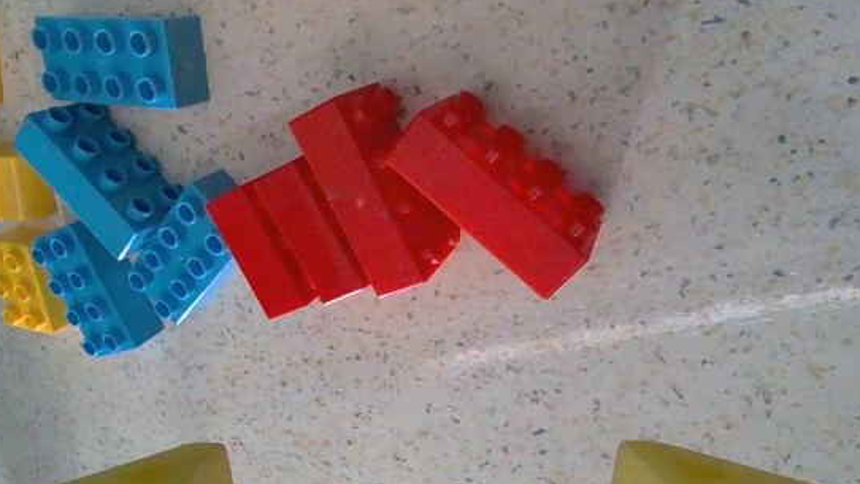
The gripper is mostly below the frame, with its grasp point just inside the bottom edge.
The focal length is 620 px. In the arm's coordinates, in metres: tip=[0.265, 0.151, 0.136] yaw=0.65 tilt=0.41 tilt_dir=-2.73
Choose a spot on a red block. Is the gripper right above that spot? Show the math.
Red block: at (510, 200)
Spot straight below the gripper: (550, 252)
Gap right in the image ≈ -0.012 m
Gap up in the image ≈ 0.014 m
Image right, in the arm's axes = (cos(yaw), sin(yaw)) = (cos(0.65), sin(0.65)) = (0.796, 0.605)
Image up, in the arm's axes = (-sin(yaw), cos(yaw)) = (-0.605, 0.796)
Move = gap right * image right + gap up * image up = -0.012 * (0.796, 0.605) + 0.014 * (-0.605, 0.796) = (-0.018, 0.004) m
Goal = tip + move = (0.265, 0.151) + (-0.018, 0.004) = (0.247, 0.155) m
Distance to move = sqrt((-0.018)^2 + 0.004^2) = 0.018 m
Lined up (within 0.02 m)? 0.018 < 0.02, so yes
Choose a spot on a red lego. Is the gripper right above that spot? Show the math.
Red lego: at (253, 237)
Spot straight below the gripper: (550, 252)
Gap right in the image ≈ -0.101 m
Gap up in the image ≈ -0.009 m (measured in the arm's xy plane; from this camera angle, the point appears above the landing spot)
Image right, in the arm's axes = (cos(yaw), sin(yaw)) = (cos(0.65), sin(0.65)) = (0.796, 0.605)
Image up, in the arm's axes = (-sin(yaw), cos(yaw)) = (-0.605, 0.796)
Move = gap right * image right + gap up * image up = -0.101 * (0.796, 0.605) + (-0.009) * (-0.605, 0.796) = (-0.075, -0.068) m
Goal = tip + move = (0.265, 0.151) + (-0.075, -0.068) = (0.190, 0.083) m
Distance to move = sqrt((-0.075)^2 + (-0.068)^2) = 0.101 m
Lined up (within 0.02 m)? 0.101 >= 0.02, so no
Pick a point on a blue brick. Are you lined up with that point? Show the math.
Blue brick: at (108, 61)
Spot straight below the gripper: (550, 252)
Gap right in the image ≈ -0.166 m
Gap up in the image ≈ 0.048 m
Image right, in the arm's axes = (cos(yaw), sin(yaw)) = (cos(0.65), sin(0.65)) = (0.796, 0.605)
Image up, in the arm's axes = (-sin(yaw), cos(yaw)) = (-0.605, 0.796)
Move = gap right * image right + gap up * image up = -0.166 * (0.796, 0.605) + 0.048 * (-0.605, 0.796) = (-0.161, -0.062) m
Goal = tip + move = (0.265, 0.151) + (-0.161, -0.062) = (0.104, 0.089) m
Distance to move = sqrt((-0.161)^2 + (-0.062)^2) = 0.173 m
Lined up (within 0.02 m)? 0.173 >= 0.02, so no
